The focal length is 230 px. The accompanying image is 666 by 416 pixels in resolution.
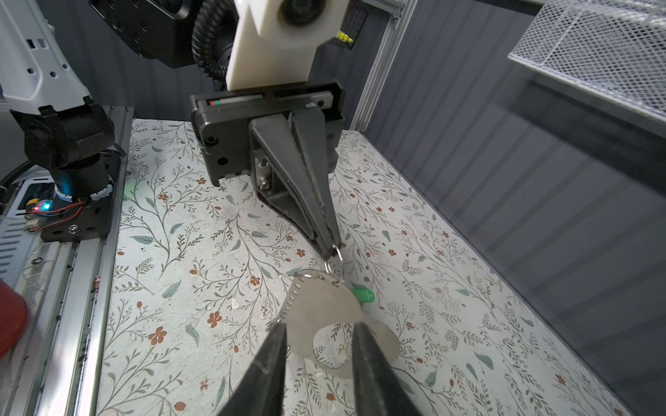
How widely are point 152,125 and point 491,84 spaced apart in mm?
830

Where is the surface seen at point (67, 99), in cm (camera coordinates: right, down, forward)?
(-32.2, -12.3, 29.6)

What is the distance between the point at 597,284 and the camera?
0.437 meters

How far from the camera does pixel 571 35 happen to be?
36.1 centimetres

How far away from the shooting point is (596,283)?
1.441ft

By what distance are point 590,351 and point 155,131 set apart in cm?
102.6

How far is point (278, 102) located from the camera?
0.466 feet

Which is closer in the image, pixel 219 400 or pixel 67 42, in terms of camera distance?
pixel 219 400

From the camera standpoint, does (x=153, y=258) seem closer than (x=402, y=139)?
Yes

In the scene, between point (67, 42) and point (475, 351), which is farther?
point (67, 42)

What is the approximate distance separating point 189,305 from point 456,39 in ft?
2.678

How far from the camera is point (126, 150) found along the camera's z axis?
19.38 inches

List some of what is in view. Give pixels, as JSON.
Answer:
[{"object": "small metal ring", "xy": [333, 257]}, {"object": "green tag", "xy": [363, 295]}]

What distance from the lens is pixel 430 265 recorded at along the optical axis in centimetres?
50.5

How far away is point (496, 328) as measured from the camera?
435 mm

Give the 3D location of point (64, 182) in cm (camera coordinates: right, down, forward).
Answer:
(-38.4, -2.8, 34.9)

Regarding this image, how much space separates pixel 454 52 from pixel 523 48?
0.813 ft

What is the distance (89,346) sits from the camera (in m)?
0.263
